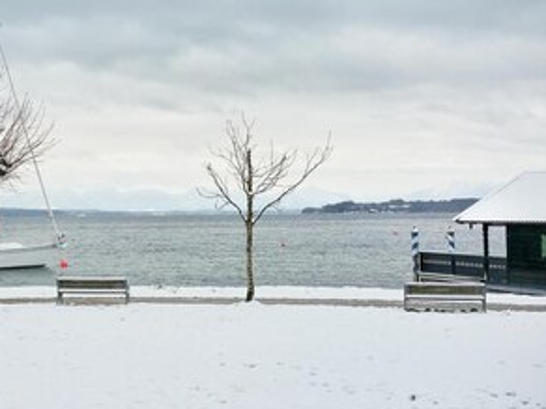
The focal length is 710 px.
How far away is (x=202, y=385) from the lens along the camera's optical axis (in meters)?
11.2

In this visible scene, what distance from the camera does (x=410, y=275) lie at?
47.3 metres

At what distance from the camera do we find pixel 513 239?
32559 millimetres

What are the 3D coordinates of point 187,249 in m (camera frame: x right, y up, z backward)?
(-9.31, -4.89, -76.91)

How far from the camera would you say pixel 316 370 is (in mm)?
12284

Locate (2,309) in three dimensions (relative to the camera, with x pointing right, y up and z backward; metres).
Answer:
(-7.06, -2.77, -17.85)

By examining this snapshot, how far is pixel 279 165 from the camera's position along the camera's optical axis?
79.3 ft

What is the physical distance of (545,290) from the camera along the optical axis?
3004cm

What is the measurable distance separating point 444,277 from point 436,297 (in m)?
13.7

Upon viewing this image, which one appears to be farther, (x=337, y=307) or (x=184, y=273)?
(x=184, y=273)

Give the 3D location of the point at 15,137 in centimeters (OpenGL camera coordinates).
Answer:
(-807, 211, -2136)

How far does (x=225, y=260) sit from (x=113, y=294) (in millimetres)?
40766

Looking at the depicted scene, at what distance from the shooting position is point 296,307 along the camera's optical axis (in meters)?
19.4

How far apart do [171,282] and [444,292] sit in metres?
23.1

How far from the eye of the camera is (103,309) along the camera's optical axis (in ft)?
59.7

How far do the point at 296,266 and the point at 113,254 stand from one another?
23.6m

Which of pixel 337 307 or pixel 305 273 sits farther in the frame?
pixel 305 273

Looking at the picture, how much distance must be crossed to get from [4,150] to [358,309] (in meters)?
11.5

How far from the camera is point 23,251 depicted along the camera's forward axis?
1952 inches

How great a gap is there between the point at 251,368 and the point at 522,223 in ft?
71.2
